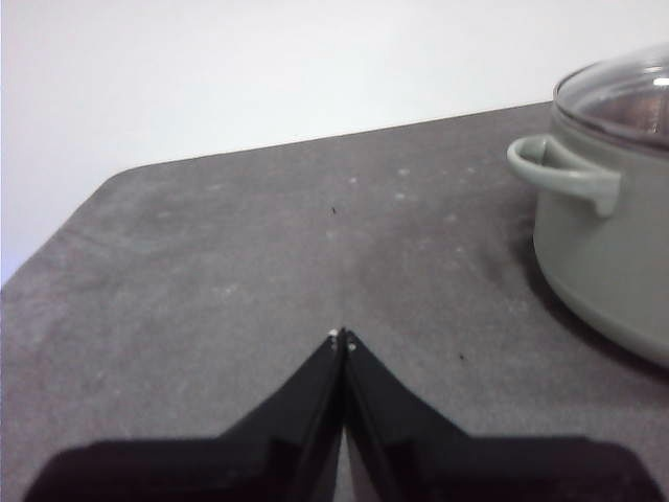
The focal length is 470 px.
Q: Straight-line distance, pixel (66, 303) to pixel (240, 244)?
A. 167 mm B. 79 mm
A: A. 167 mm
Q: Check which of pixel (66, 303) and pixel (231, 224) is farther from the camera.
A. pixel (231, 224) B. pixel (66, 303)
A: A. pixel (231, 224)
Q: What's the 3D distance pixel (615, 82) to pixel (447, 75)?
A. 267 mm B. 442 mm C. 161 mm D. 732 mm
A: B. 442 mm
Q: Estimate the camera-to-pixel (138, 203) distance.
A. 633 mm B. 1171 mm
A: A. 633 mm
